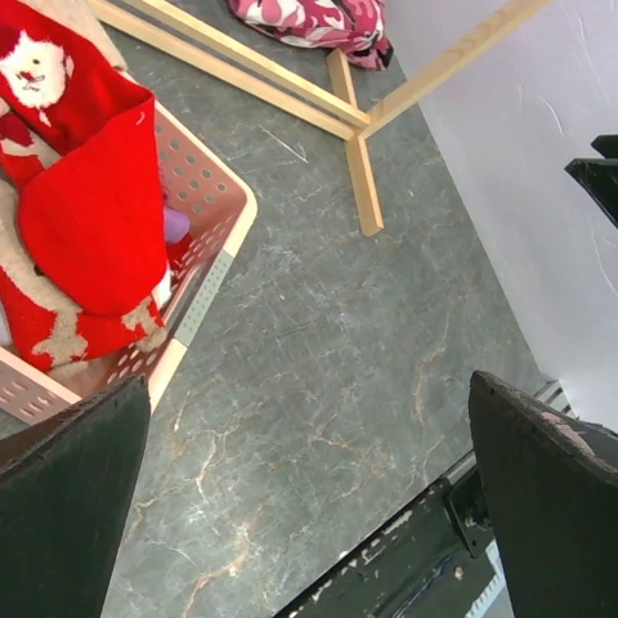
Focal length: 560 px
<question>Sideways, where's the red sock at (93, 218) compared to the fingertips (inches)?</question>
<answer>left by 4 in</answer>
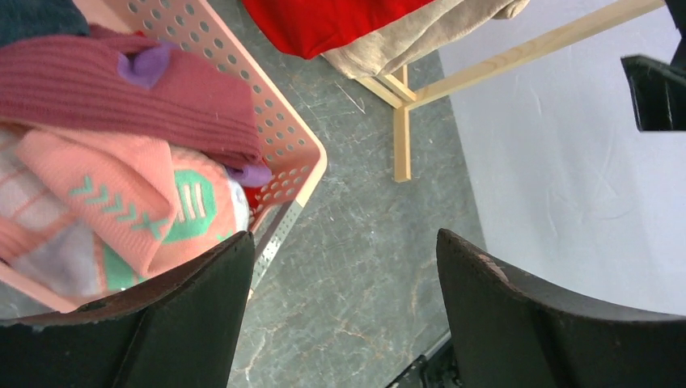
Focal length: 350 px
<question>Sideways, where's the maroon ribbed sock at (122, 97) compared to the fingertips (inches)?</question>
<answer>left by 5 in</answer>
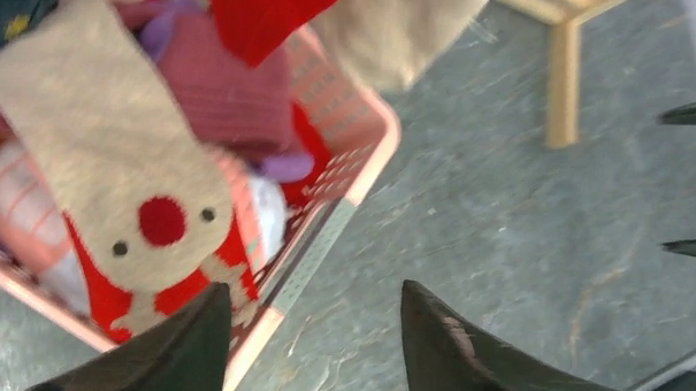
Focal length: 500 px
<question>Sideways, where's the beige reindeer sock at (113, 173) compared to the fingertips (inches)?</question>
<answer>left by 4 in</answer>
